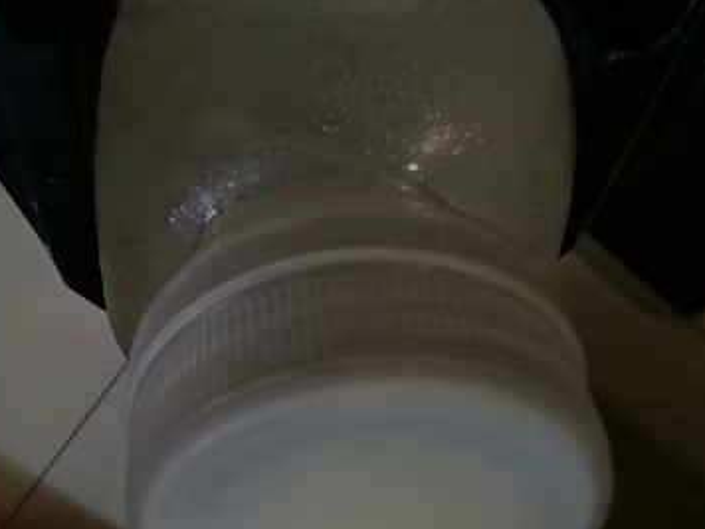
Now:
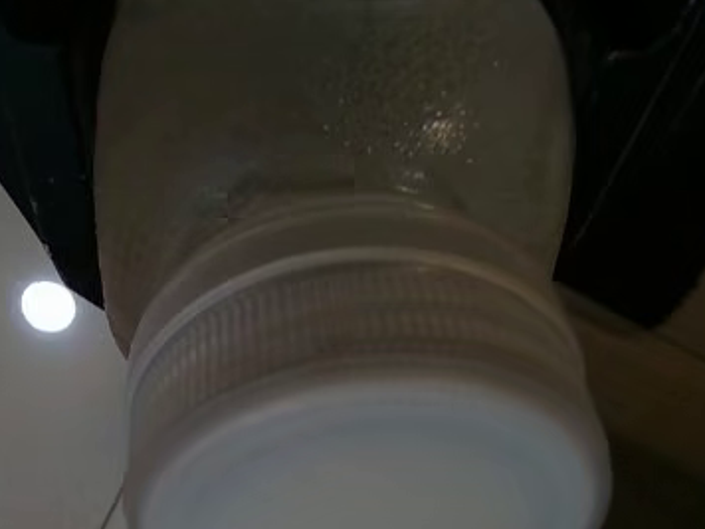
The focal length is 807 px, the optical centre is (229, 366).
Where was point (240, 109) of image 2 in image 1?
moved
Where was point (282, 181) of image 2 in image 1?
moved
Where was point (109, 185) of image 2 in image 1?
on the gripper
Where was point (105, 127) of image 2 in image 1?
on the gripper
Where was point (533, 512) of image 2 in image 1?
on the gripper
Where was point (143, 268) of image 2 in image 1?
on the gripper
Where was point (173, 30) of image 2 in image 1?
moved
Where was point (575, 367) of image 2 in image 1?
on the gripper
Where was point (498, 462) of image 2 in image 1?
on the gripper
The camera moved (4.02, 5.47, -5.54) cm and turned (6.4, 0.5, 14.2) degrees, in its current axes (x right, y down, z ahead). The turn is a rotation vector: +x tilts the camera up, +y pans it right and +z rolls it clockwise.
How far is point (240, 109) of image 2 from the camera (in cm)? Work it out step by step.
Match in image 1: it moved, so can't triangulate
Estimated depth ≈ 6.5 cm
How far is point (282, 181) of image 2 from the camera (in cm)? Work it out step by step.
Match in image 1: it moved, so can't triangulate
Estimated depth ≈ 6.5 cm
